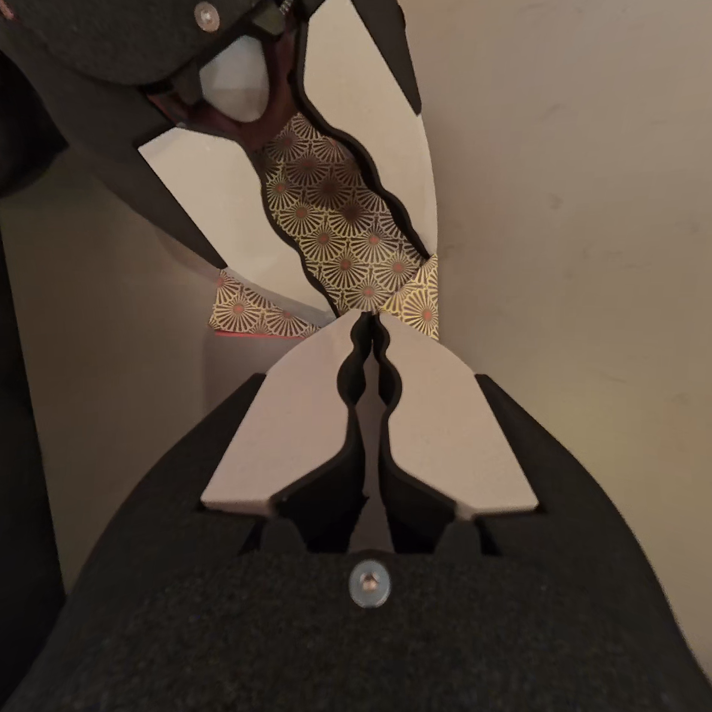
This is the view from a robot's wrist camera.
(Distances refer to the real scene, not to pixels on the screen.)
Input: What's the as-the-crow-flies distance from pixel x=470, y=10 to pixel x=657, y=299?
Output: 0.171 meters.
Input: Pixel x=656, y=136 is further than pixel x=13, y=38 by how much?
Output: 0.062 meters.
Input: Looking at this photo, is pixel x=470, y=10 or pixel x=657, y=299 farther from where the picture was taken?
Output: Pixel x=470, y=10.
Input: the depth at pixel x=66, y=593?
Output: 0.173 meters.
Input: How far away from the viewer does pixel x=550, y=92 sit?
Output: 0.157 meters.
Input: For the log: distance between pixel x=426, y=109 and pixel x=13, y=38?
Output: 0.151 meters.
Input: How far does pixel x=656, y=136 sit from pixel x=550, y=92?
Output: 0.052 meters.
